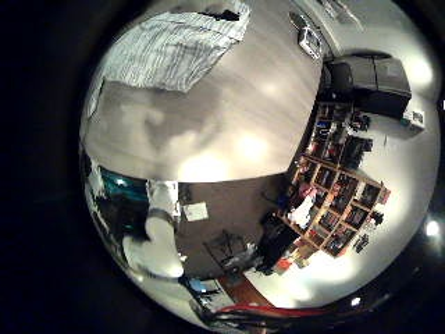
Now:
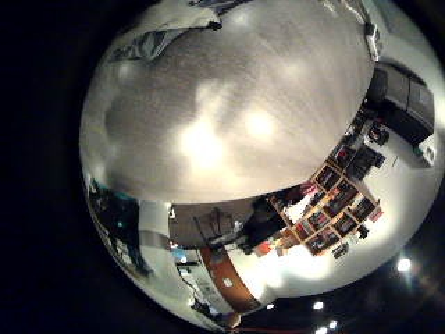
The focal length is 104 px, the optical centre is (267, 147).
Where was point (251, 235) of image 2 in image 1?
[266, 254]
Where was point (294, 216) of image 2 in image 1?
[299, 220]
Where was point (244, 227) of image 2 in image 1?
[258, 248]
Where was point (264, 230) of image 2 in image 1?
[278, 244]
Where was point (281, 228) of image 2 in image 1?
[294, 239]
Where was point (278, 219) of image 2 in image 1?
[289, 230]
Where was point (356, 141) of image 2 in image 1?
[341, 135]
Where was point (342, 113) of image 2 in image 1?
[291, 108]
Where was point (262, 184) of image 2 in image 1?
[239, 168]
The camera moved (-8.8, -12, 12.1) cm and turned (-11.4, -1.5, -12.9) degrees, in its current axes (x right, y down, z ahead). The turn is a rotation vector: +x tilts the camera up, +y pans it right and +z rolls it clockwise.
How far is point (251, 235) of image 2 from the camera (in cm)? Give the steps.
Same point in image 1: (266, 254)
Lens distortion: too large to triangulate
Estimated depth ≈ 209.3 cm
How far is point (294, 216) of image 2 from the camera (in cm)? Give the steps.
Same point in image 1: (299, 220)
Lens distortion: too large to triangulate
Estimated depth ≈ 112.9 cm
